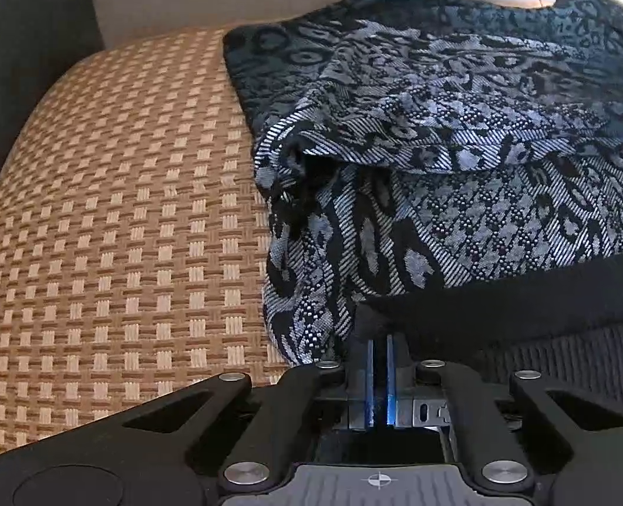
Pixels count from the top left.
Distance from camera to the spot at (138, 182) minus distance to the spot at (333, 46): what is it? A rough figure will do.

roughly -45 mm

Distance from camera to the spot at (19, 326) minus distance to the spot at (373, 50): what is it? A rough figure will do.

roughly -67 mm

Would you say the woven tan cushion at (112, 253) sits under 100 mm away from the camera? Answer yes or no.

no

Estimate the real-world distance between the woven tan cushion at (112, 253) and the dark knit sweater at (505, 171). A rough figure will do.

roughly 224 mm

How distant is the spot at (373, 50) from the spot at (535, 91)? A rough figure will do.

roughly 114 mm

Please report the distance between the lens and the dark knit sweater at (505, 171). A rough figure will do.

roughly 224 mm

